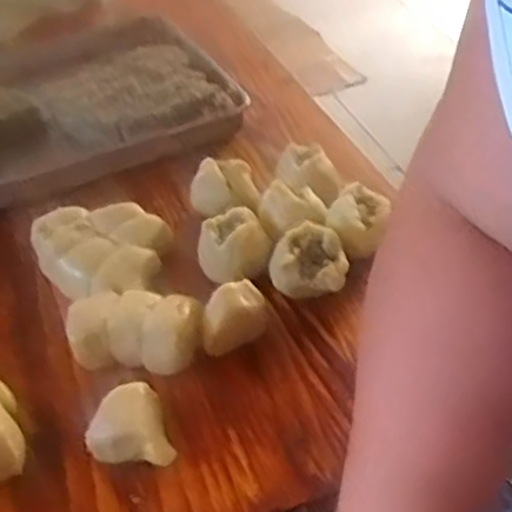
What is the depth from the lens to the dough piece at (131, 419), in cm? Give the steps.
Opposite edges: (87, 449), (175, 450)
Real span across the view ≈ 7.1 cm
Apparent span = sqrt((175 - 87)^2 + (450 - 449)^2) = 88 px
Focal length ≈ 760 px
Distance = focal length * real span / apparent span = 760 * 7.1 / 88 = 61.3 cm
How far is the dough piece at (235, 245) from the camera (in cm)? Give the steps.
Opposite edges: (235, 207), (235, 281)
Real span across the view ≈ 7.6 cm
Apparent span = 281 - 207 = 74 px
Distance = focal length * real span / apparent span = 760 * 7.6 / 74 = 78.1 cm
